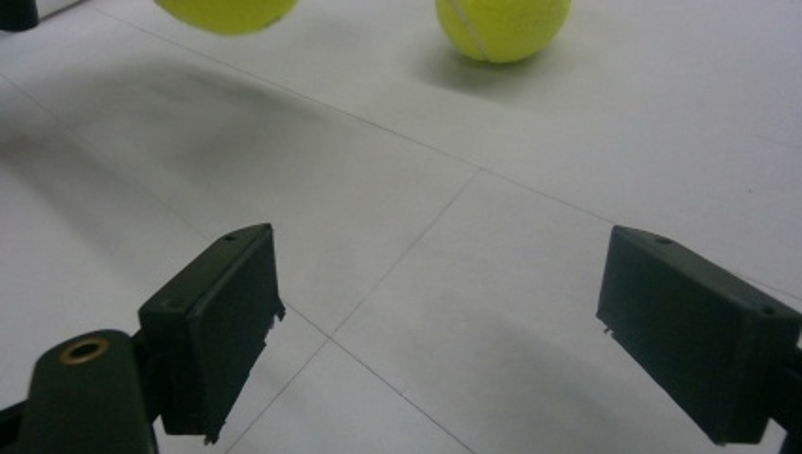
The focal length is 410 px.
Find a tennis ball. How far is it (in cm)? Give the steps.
Location: (500, 31)
Edge pixels: (445, 31), (557, 31)
Apparent size = 557 − 445 = 112 px
Physical size ≈ 5.3 cm
Distance from the camera = focal length × physical size / apparent size = 410 × 5.3 / 112 = 19.4 cm
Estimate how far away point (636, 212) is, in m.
0.151
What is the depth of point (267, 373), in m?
0.132
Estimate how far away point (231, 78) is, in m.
0.253
